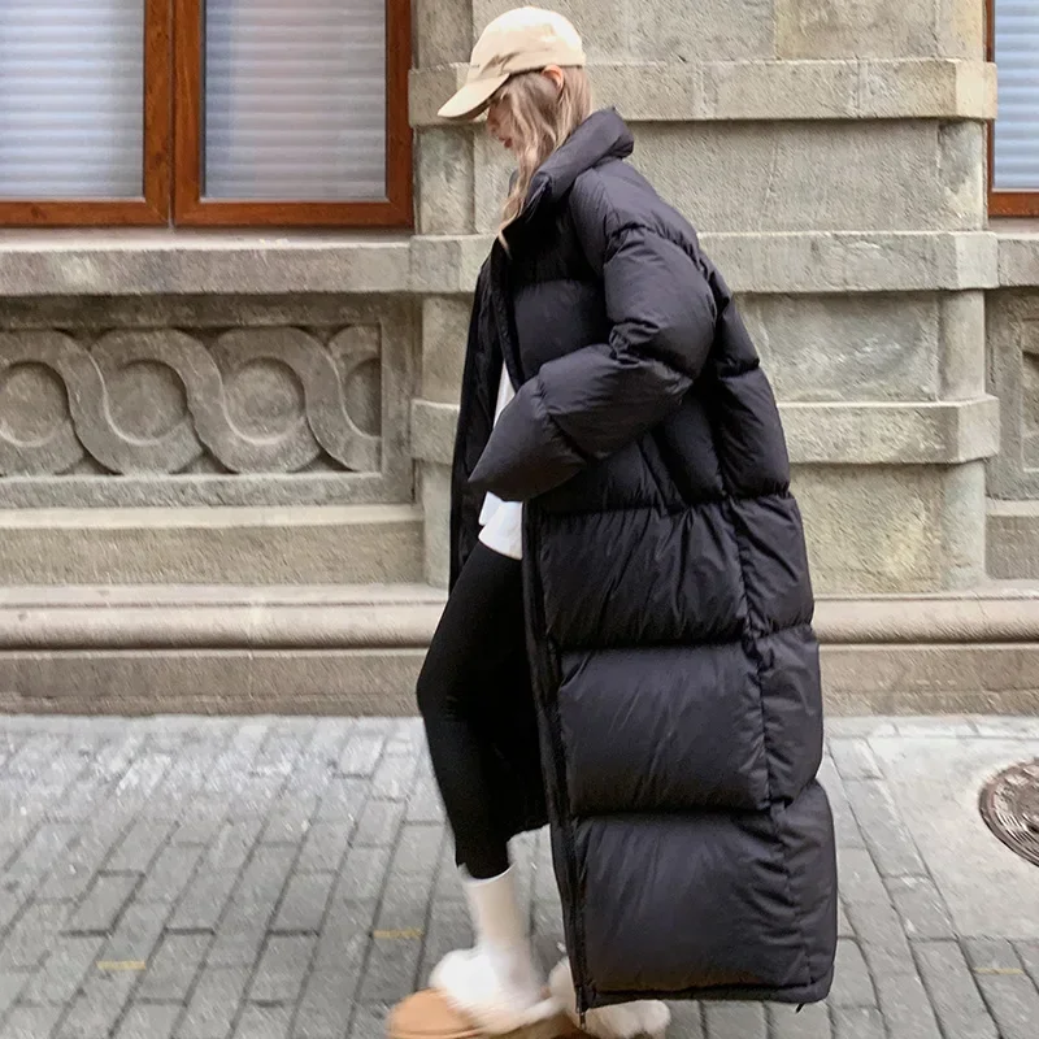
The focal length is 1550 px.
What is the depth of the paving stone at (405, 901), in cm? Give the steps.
Edge pixels: (407, 874), (407, 931)
Real span: about 14.6 cm
Span in pixels = 931 - 874 = 57 px
Depth = focal length * real span / span in pixels = 1550 * 14.6 / 57 = 397.0 cm
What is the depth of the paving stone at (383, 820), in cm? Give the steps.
Edge pixels: (381, 798), (381, 847)
Real span: about 14.1 cm
Span in pixels = 847 - 798 = 49 px
Depth = focal length * real span / span in pixels = 1550 * 14.1 / 49 = 446.0 cm
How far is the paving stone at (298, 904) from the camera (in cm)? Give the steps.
Edge pixels: (311, 872), (293, 935)
Real span: about 16.6 cm
Span in pixels = sqrt((311 - 293)^2 + (935 - 872)^2) = 66 px
Depth = focal length * real span / span in pixels = 1550 * 16.6 / 66 = 389.8 cm
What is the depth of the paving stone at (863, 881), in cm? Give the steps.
Edge pixels: (862, 849), (862, 906)
Real span: about 15.0 cm
Span in pixels = 906 - 849 = 57 px
Depth = focal length * real span / span in pixels = 1550 * 15.0 / 57 = 407.9 cm
